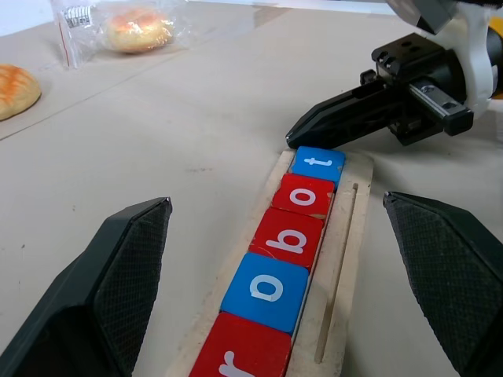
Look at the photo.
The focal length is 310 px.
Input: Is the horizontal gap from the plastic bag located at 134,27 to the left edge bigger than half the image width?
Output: No
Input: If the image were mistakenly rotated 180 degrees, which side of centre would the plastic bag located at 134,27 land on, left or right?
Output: Right
